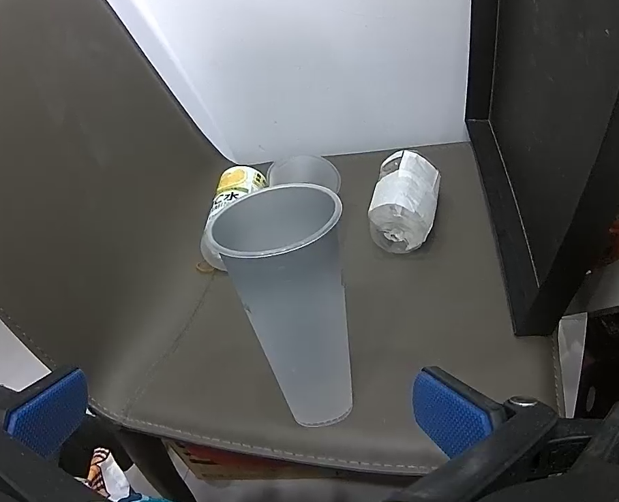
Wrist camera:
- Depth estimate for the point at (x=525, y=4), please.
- 43.7 centimetres
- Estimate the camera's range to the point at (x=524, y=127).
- 49.0 centimetres
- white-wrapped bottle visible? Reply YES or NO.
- YES
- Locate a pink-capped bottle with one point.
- I can't see the pink-capped bottle here.
